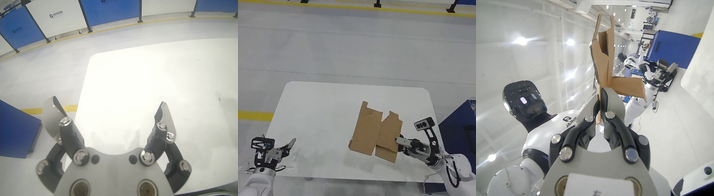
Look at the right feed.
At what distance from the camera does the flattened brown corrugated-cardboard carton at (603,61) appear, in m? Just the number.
0.120
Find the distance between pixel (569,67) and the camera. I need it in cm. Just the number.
488.4
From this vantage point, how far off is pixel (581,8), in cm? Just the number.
392.9
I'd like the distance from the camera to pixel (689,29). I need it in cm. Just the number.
210.3
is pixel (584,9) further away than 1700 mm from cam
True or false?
true
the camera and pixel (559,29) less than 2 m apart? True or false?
false
